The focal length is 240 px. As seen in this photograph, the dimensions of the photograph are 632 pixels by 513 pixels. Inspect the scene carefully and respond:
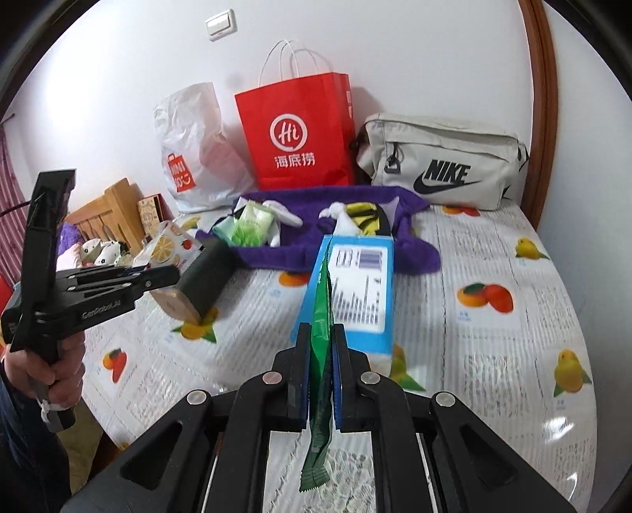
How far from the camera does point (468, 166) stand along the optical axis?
0.375m

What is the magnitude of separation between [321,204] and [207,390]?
400 mm

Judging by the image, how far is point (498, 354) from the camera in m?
0.205

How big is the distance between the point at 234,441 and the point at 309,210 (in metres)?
0.467

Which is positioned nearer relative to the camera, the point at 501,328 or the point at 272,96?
the point at 501,328

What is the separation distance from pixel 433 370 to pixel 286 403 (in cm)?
20.0

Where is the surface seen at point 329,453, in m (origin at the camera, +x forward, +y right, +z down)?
(0.169, 0.007, 0.163)

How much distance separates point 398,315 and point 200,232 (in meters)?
0.348

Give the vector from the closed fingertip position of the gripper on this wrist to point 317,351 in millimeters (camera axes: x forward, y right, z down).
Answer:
(-30, -3, -1)

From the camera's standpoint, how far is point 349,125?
0.463m

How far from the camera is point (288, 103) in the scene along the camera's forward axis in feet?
1.332

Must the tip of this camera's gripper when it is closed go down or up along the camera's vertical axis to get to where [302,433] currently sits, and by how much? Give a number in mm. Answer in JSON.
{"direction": "down", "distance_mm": 116}

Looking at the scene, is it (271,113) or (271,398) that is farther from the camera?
(271,113)

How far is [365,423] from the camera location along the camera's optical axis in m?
0.063

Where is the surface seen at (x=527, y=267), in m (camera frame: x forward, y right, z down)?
(0.285, 0.331, -0.002)

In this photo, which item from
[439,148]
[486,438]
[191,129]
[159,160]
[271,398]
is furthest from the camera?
[159,160]

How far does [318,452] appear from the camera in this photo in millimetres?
81

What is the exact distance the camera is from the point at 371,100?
1.530ft

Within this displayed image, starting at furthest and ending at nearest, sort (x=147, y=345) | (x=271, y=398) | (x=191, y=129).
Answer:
(x=191, y=129), (x=147, y=345), (x=271, y=398)

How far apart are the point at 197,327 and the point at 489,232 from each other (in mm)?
507

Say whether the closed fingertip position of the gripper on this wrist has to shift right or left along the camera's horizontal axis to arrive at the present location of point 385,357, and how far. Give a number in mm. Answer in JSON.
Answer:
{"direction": "right", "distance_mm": 52}

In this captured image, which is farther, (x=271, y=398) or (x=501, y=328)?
(x=501, y=328)

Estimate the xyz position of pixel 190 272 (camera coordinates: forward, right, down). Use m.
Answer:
(0.292, -0.175, 0.006)

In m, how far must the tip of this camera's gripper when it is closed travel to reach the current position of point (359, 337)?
0.078

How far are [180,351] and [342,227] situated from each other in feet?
0.952

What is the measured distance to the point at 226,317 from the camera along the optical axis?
12.15 inches

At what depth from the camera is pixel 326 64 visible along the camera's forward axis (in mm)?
425
